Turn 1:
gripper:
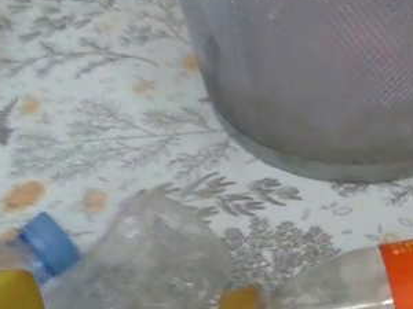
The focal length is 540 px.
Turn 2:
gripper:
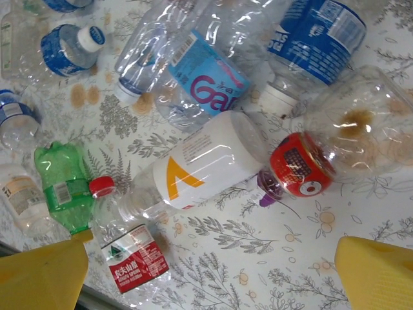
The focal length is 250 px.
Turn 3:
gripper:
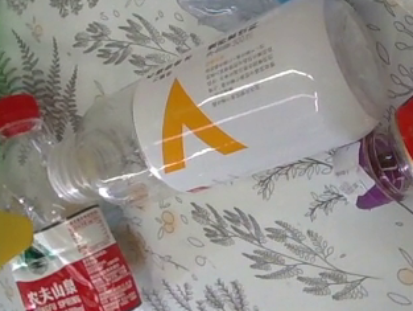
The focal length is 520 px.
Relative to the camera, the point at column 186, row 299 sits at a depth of 32.7 cm.
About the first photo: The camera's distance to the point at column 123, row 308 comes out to 24.7 cm.
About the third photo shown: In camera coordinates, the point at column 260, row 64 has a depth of 20.2 cm.
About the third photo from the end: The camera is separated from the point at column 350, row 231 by 29.7 cm.
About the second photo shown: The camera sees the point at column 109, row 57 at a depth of 37.5 cm.
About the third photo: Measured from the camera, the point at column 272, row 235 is 28.8 cm away.
